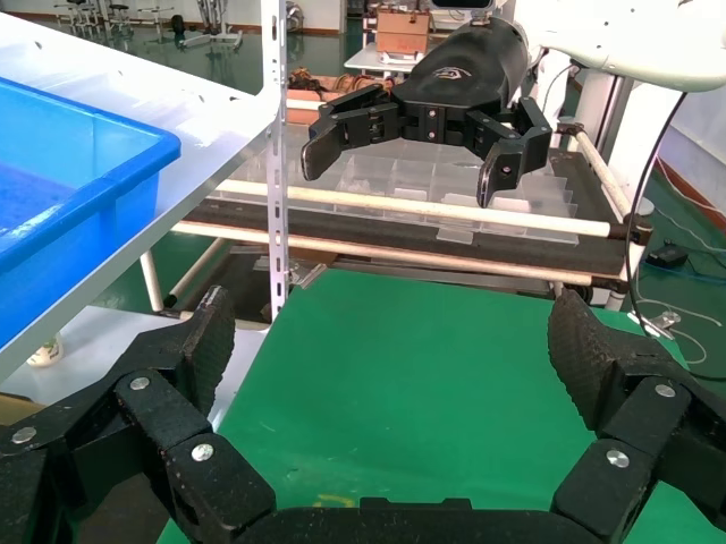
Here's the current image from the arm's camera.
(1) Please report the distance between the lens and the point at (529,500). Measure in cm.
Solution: 50
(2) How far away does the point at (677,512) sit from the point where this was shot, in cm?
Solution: 50
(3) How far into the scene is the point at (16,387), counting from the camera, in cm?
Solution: 73
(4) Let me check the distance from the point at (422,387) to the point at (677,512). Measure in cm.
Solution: 30
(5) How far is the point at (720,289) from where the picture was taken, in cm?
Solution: 233
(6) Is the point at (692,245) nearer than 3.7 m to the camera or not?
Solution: Yes
